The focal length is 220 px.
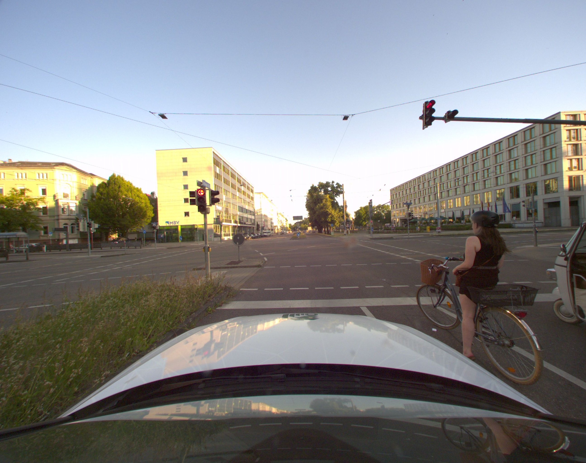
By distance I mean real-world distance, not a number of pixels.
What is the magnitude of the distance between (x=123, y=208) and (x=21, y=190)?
47.0 feet

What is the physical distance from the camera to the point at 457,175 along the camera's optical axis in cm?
7386

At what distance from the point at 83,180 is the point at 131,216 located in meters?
12.8

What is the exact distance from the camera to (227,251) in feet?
61.9

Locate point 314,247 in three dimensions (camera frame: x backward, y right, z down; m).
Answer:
(-19.79, 1.54, 1.52)

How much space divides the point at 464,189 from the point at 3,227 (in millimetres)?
110254

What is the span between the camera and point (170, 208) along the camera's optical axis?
53516mm

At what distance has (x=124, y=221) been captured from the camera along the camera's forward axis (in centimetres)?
4532

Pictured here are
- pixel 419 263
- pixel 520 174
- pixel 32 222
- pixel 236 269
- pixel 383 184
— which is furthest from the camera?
pixel 520 174

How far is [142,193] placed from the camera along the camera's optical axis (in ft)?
171

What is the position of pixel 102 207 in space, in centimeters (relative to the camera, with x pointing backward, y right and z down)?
(-4323, -3843, -439)

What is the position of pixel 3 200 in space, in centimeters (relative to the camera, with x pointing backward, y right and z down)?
(-3652, -4893, -489)

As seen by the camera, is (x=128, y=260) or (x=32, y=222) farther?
(x=32, y=222)

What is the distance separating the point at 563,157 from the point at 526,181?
789cm

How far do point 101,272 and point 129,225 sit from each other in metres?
43.8

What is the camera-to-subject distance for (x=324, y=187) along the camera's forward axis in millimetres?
66814

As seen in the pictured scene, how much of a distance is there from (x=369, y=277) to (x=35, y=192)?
65.7m

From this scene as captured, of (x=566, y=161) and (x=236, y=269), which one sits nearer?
(x=236, y=269)

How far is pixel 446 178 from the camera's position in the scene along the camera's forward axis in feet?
257

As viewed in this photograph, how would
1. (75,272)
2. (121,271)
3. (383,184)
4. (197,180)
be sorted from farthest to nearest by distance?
(383,184) → (75,272) → (121,271) → (197,180)

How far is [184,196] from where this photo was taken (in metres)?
53.6

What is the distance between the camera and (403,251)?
14.5 metres
